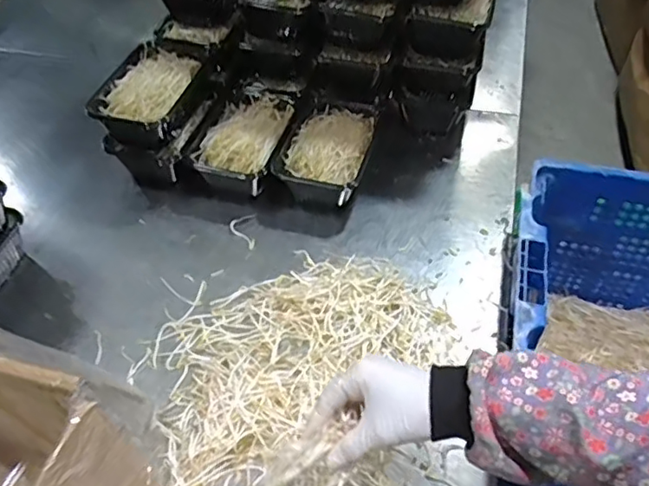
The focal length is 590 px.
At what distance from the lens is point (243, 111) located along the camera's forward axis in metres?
0.880

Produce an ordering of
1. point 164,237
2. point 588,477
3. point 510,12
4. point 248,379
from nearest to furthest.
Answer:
1. point 588,477
2. point 248,379
3. point 164,237
4. point 510,12

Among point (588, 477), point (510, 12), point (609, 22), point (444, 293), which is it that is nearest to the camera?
point (588, 477)

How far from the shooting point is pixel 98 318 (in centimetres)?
73.2

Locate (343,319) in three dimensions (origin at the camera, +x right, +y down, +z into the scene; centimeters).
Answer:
(2.3, 9.1, 69.8)

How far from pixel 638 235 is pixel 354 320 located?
1.418ft

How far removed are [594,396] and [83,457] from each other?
37.4 centimetres

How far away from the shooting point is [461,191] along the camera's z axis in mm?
854

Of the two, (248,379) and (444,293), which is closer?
(248,379)

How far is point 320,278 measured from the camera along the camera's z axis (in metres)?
0.732

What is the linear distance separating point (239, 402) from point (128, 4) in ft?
4.139

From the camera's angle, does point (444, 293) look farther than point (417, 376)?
Yes

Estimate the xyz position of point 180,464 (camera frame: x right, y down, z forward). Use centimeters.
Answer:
(-14.3, 22.0, 58.4)

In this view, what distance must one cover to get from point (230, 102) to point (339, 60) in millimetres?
176

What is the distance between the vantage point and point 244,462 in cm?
59.5

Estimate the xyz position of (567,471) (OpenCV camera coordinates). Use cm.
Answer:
(17.2, 16.2, 41.3)

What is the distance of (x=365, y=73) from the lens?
0.860 m

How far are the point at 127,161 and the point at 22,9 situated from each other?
0.646 m

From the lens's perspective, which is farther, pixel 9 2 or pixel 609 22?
pixel 609 22

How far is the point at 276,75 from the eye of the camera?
0.910 meters

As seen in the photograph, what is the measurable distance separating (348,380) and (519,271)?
0.290 meters

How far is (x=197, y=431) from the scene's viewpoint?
0.599m

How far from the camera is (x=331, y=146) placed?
0.815 m
